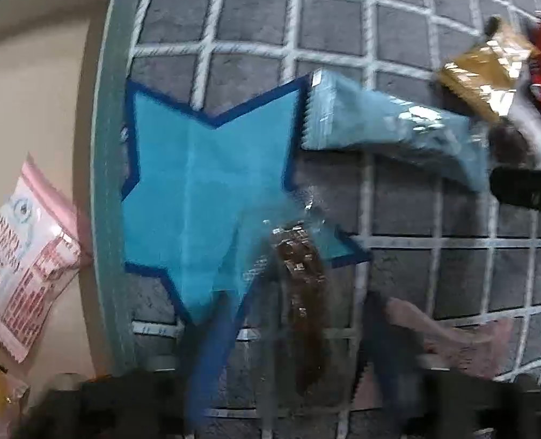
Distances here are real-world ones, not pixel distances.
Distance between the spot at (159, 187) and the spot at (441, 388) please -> 14.0 centimeters
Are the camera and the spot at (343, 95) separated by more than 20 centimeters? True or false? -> false
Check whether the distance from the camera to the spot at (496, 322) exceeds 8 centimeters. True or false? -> true
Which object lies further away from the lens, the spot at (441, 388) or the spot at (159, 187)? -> the spot at (159, 187)
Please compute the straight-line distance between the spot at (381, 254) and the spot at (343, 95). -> 8.5 centimeters
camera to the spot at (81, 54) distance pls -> 14.5 centimeters
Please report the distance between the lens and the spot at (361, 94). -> 15.8 centimeters
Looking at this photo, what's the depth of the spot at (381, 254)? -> 16.5 centimeters
